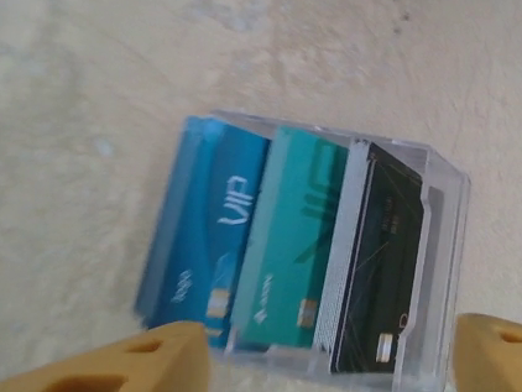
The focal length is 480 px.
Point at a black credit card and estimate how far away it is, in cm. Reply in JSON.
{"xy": [377, 299], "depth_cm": 20.1}
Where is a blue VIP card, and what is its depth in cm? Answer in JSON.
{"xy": [196, 256], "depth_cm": 19.8}
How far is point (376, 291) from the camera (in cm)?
20.2
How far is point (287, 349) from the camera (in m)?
0.199
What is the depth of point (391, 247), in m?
0.208
